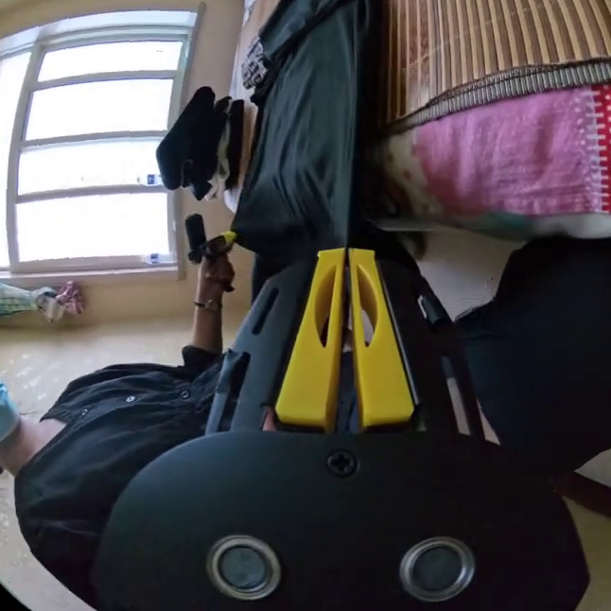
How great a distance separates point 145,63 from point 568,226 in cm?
221.0

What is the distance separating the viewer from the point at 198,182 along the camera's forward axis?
781 mm

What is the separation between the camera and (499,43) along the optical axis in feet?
0.205

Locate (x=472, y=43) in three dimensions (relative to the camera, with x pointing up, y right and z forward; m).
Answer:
(0.138, 0.087, 0.076)

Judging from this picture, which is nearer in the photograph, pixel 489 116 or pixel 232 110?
pixel 489 116

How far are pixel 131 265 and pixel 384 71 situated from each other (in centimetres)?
181.0

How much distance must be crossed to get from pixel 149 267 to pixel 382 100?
173.4cm

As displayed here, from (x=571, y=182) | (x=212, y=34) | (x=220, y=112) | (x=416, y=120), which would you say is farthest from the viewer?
(x=212, y=34)

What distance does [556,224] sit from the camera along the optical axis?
99 millimetres

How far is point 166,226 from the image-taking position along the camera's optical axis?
1.536 meters

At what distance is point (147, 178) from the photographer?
4.468 ft

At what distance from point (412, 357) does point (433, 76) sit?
0.163 m

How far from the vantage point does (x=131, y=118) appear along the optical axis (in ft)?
4.017

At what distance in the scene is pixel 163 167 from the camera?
71.6cm

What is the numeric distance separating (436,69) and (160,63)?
2.068 meters

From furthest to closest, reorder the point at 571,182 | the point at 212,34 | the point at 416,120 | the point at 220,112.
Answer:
the point at 212,34 → the point at 220,112 → the point at 416,120 → the point at 571,182

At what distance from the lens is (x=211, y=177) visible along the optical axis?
2.566 ft

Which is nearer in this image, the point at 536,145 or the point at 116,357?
the point at 536,145

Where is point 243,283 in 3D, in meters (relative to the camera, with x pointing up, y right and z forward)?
(0.147, -0.436, 1.838)

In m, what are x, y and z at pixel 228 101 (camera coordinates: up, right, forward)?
(0.674, -0.290, 0.715)

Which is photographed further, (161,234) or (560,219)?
(161,234)

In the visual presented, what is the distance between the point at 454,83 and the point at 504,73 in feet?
0.109

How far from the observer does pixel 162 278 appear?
5.094 feet
